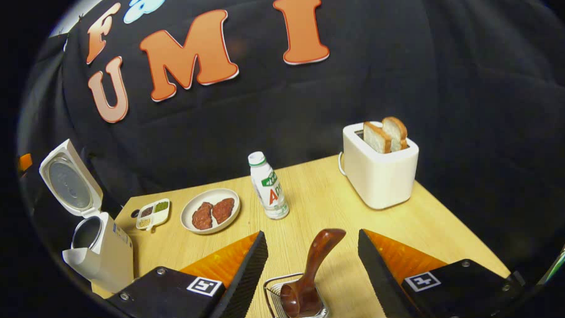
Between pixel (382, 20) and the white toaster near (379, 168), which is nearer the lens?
The white toaster near (379, 168)
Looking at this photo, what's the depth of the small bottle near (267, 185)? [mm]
About 442 mm
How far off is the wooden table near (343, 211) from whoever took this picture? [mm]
About 456 mm
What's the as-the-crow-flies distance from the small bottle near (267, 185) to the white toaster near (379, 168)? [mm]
About 242 mm
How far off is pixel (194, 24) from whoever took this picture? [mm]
About 492 mm
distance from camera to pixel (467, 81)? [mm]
About 427 mm
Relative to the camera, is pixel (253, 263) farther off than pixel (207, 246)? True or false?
False
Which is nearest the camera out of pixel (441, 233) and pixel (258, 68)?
Pixel (441, 233)
